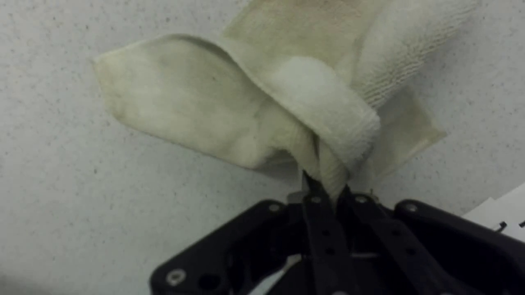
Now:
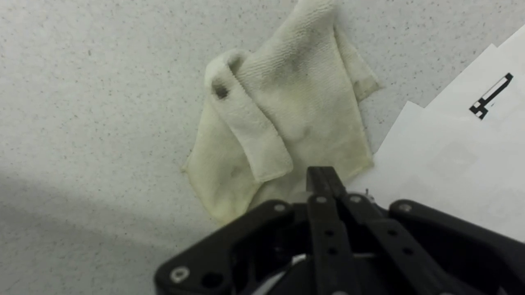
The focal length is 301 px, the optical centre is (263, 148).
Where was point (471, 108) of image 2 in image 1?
hidden
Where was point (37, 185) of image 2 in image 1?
[17, 283]
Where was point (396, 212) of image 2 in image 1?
on the gripper
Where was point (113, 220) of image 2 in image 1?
out of view
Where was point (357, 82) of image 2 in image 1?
hidden
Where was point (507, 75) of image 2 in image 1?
[499, 224]
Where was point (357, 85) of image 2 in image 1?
hidden
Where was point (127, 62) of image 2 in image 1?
[133, 182]
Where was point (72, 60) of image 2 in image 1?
[76, 176]
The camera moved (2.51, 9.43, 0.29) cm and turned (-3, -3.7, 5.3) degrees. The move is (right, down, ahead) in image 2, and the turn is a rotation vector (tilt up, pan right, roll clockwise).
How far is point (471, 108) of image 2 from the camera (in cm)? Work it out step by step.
Match in image 1: hidden, so can't triangulate
Depth by eye ≈ 26.4 cm
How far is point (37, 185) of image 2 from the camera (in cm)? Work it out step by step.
Match in image 1: (17, 283)
Lens distortion: small
Corrected for the turn = (17, 283) rotated by (3, 3.7, -5.3) degrees = (64, 278)
Shift in y = 278 − 185 = 93 px
Pixels from centre = 278 − 148 = 130 px
Depth = (focal length × move down − pixels from centre × move ahead) / shift = (301 × 9.43 − 130 × 0.29) / 93 = (2838.43 − 37.7) / 93 = 2800.73 / 93 = 30.1 cm
